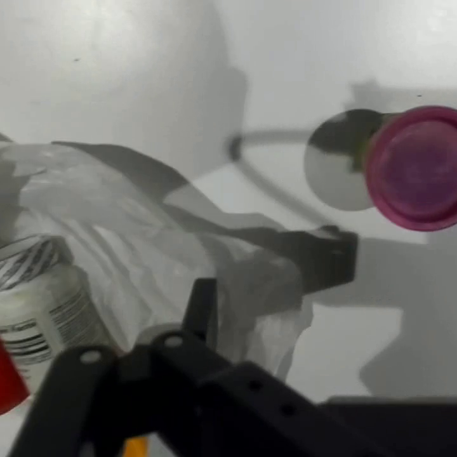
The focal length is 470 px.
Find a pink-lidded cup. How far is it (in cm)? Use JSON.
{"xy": [430, 160], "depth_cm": 18.7}
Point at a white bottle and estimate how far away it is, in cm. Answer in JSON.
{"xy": [40, 310], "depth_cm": 22.5}
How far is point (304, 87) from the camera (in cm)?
22.9
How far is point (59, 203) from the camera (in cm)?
23.3
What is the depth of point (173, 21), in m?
0.22
